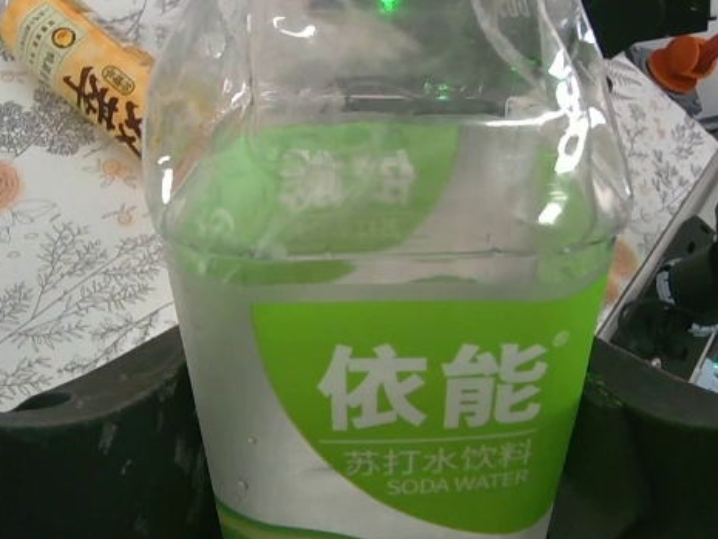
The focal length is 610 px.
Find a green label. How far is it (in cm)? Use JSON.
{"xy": [437, 403], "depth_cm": 7.0}
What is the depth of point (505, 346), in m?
0.068
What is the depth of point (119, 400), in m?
0.072
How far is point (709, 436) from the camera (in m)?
0.052
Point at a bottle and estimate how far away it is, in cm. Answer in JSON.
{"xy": [386, 175], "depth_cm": 6.7}
